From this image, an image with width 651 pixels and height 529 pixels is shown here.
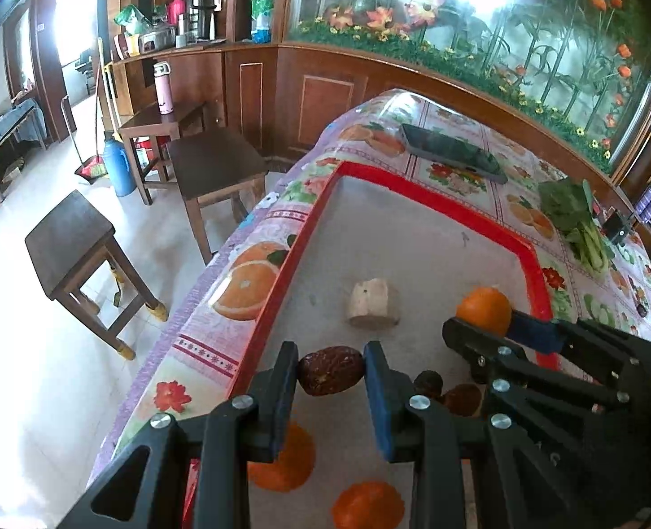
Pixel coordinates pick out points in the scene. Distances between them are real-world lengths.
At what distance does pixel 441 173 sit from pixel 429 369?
0.801 feet

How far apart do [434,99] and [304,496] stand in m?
1.240

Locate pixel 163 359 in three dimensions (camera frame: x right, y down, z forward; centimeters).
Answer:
(-9.7, 5.5, 13.8)

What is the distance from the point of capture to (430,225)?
0.227 m

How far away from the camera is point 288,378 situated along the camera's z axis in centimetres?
9.0

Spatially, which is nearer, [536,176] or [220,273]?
[220,273]

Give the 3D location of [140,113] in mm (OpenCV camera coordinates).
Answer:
(-877, -729, 949)

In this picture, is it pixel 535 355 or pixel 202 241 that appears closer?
pixel 535 355

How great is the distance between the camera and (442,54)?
2.703ft

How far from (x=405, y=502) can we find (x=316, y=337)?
11.1 centimetres

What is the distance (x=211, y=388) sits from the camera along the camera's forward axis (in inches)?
5.04

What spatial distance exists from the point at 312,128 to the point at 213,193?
2.485 feet

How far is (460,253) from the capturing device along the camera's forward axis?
218 mm

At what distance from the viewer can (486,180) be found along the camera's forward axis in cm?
32.1

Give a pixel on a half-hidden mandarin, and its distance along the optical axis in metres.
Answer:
[284,463], 0.093 metres

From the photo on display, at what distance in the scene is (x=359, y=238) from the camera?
205mm

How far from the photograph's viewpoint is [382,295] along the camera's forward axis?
0.480 feet

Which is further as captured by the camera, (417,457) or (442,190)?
(442,190)
